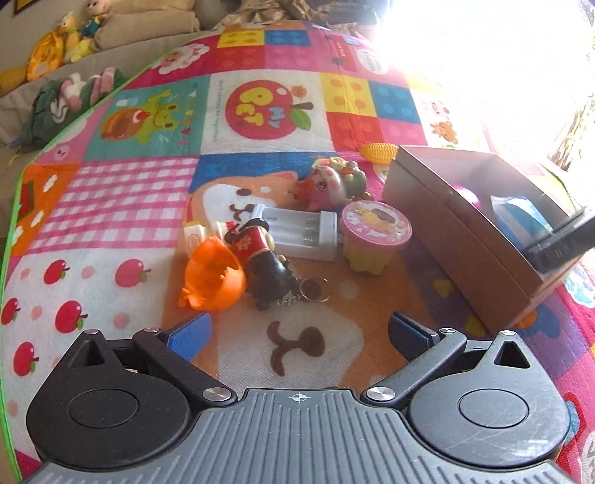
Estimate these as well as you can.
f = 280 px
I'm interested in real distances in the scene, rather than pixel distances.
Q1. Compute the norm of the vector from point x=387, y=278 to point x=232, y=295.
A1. 12.4 centimeters

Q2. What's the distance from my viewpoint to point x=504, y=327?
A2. 16.2 centimeters

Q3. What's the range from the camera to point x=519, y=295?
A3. 14.7 centimeters

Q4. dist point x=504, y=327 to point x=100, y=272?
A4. 32.7 centimeters

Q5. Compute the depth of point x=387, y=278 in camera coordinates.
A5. 21.8 centimeters

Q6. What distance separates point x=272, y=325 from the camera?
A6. 18.0 centimeters

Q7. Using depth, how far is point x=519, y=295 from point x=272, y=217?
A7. 21.4 centimeters

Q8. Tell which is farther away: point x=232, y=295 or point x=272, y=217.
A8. Point x=272, y=217

